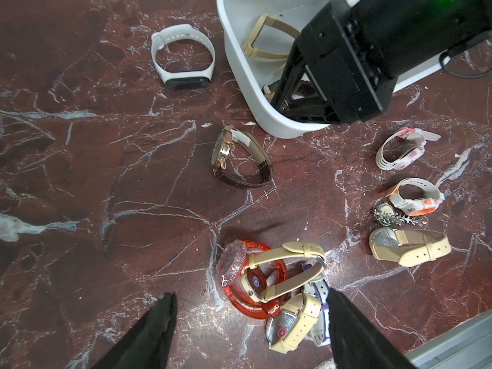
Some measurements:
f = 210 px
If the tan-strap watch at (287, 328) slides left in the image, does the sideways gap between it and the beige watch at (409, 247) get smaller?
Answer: no
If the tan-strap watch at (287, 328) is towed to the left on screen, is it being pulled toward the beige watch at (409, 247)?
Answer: no
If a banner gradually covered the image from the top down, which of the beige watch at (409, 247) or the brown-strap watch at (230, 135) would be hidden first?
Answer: the brown-strap watch
